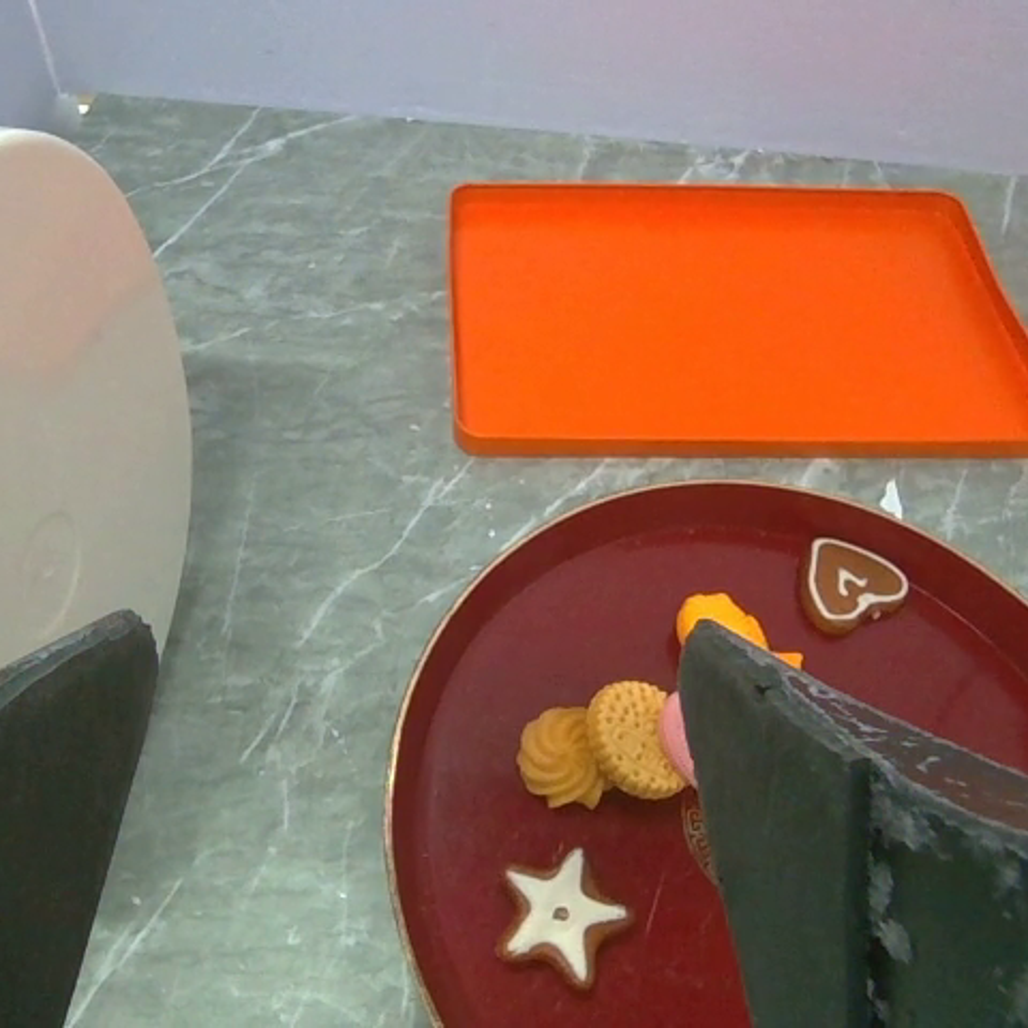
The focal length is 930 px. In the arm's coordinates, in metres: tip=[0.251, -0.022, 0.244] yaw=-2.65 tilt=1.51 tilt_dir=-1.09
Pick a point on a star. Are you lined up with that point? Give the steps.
Star: at (564, 921)
Going straight down, the gripper lands at: (405, 920)
Offset right in the picture: about 0.057 m
Offset up in the picture: about 0.002 m
Picture right, in the arm's axes = (cos(yaw), sin(yaw)) = (cos(-2.65), sin(-2.65)) = (-0.882, -0.472)
Picture up, in the arm's axes = (-sin(yaw), cos(yaw)) = (0.472, -0.882)
Move = offset right * picture right + offset up * picture up = 0.057 * (-0.882, -0.472) + 0.002 * (0.472, -0.882) = (-0.049, -0.029) m
New position = tip + move = (0.251, -0.022) + (-0.049, -0.029) = (0.202, -0.051) m
Distance to move = sqrt((-0.049)^2 + (-0.029)^2) = 0.057 m
Lined up (within 0.02 m)? 0.057 >= 0.02, so no
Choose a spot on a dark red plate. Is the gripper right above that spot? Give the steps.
Dark red plate: at (557, 626)
Going straight down, the gripper lands at: (405, 920)
Offset right in the picture: about 0.063 m
Offset up in the picture: about 0.128 m
Picture right, in the arm's axes = (cos(yaw), sin(yaw)) = (cos(-2.65), sin(-2.65)) = (-0.882, -0.472)
Picture up, in the arm's axes = (-sin(yaw), cos(yaw)) = (0.472, -0.882)
Move = offset right * picture right + offset up * picture up = 0.063 * (-0.882, -0.472) + 0.128 * (0.472, -0.882) = (0.005, -0.143) m
New position = tip + move = (0.251, -0.022) + (0.005, -0.143) = (0.256, -0.165) m
Distance to move = sqrt(0.005^2 + (-0.143)^2) = 0.143 m
Lined up (within 0.02 m)? 0.143 >= 0.02, so no
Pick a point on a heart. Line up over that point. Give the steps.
Heart: at (853, 587)
Going straight down, the gripper lands at: (405, 920)
Offset right in the picture: about 0.195 m
Offset up in the picture: about 0.144 m
Picture right, in the arm's axes = (cos(yaw), sin(yaw)) = (cos(-2.65), sin(-2.65)) = (-0.882, -0.472)
Picture up, in the arm's axes = (-sin(yaw), cos(yaw)) = (0.472, -0.882)
Move = offset right * picture right + offset up * picture up = 0.195 * (-0.882, -0.472) + 0.144 * (0.472, -0.882) = (-0.104, -0.219) m
New position = tip + move = (0.251, -0.022) + (-0.104, -0.219) = (0.147, -0.241) m
Distance to move = sqrt((-0.104)^2 + (-0.219)^2) = 0.242 m
Lined up already (within 0.02 m)? 0.242 >= 0.02, so no
